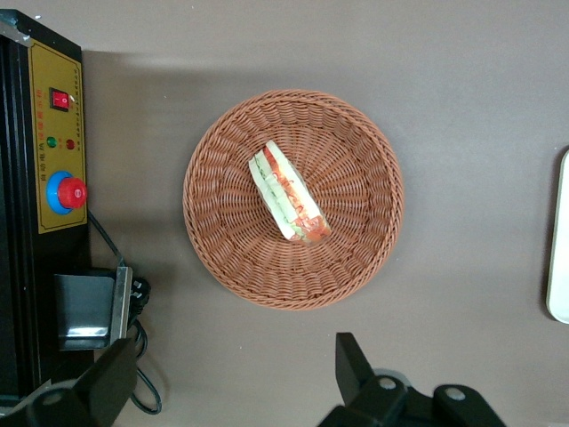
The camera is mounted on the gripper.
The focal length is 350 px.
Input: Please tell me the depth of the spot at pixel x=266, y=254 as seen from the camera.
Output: 513 millimeters
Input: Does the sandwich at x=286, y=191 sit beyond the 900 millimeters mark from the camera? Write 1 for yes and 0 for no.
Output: 0
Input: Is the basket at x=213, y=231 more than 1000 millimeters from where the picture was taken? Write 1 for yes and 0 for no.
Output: 0
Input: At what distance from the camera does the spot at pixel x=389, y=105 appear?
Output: 490 millimeters
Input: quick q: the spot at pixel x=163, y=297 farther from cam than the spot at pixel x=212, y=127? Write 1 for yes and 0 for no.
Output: 1
